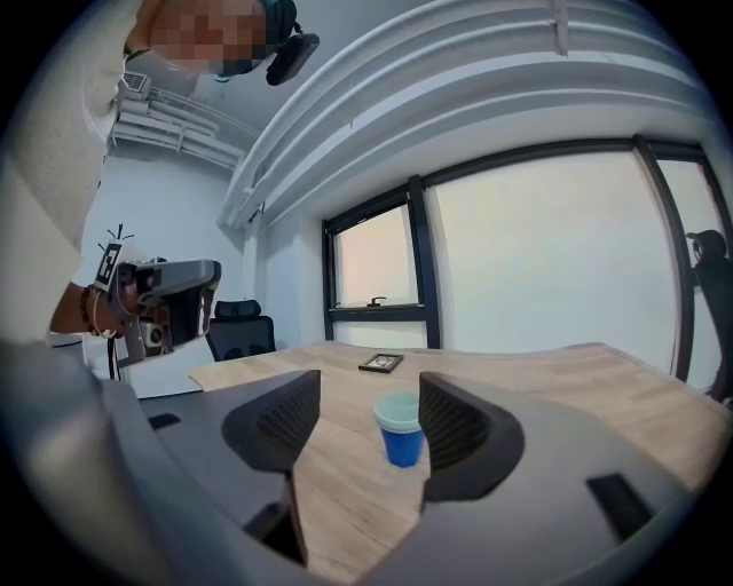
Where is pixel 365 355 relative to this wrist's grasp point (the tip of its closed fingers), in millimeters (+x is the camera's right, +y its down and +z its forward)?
(14, 252, 634)

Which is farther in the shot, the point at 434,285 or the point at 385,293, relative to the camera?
the point at 385,293

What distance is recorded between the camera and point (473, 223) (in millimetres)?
905

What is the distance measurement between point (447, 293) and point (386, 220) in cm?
70.4

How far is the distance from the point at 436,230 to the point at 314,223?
1083 mm

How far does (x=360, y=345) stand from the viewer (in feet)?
4.48

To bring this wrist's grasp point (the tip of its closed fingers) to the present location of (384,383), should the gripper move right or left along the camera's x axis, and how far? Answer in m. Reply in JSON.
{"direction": "right", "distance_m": 0.063}

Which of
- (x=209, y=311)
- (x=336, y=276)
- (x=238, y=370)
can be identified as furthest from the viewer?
(x=336, y=276)

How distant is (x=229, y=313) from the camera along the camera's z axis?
109.7 cm

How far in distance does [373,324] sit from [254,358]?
32.85 inches

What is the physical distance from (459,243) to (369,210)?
2.394ft

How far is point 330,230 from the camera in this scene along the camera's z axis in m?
1.56

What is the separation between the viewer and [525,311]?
28.37 inches

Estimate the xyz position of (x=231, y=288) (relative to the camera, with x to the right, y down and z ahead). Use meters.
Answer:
(-1.599, 0.020, 1.792)

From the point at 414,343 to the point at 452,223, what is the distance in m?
0.82

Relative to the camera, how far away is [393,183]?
1.13 metres

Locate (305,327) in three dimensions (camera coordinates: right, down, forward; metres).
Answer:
(-0.480, 0.330, 1.344)

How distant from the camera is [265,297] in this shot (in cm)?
180.9

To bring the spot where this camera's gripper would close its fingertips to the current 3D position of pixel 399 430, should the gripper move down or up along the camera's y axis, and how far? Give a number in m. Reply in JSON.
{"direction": "down", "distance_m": 0.112}

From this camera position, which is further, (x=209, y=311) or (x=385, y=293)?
(x=385, y=293)

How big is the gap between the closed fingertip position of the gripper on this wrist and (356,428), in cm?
25.7

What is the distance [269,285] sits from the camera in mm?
1737

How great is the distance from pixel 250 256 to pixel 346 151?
4.461 ft

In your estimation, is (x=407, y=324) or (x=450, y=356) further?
(x=407, y=324)

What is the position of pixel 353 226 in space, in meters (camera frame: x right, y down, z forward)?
(-0.094, -0.530, 1.439)

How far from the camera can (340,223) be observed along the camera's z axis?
149.6 centimetres

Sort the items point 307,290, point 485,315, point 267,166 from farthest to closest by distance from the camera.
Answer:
point 267,166
point 307,290
point 485,315
